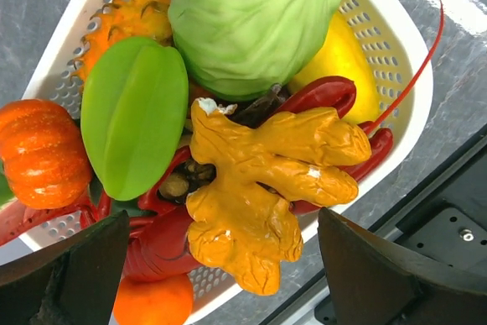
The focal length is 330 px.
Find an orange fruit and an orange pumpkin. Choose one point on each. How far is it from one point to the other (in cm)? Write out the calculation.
Orange fruit: at (151, 311), depth: about 27.8 cm
Orange pumpkin: at (35, 137), depth: about 21.2 cm
Difference in the image plane: about 15.2 cm
Depth difference = 27.8 - 21.2 = 6.6 cm
Distance = sqrt(difference in the image plane^2 + depth difference^2) = sqrt(15.2^2 + 6.6^2) = 16.6 cm
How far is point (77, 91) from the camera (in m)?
0.291
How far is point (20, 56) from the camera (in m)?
0.339
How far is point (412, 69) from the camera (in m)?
0.200
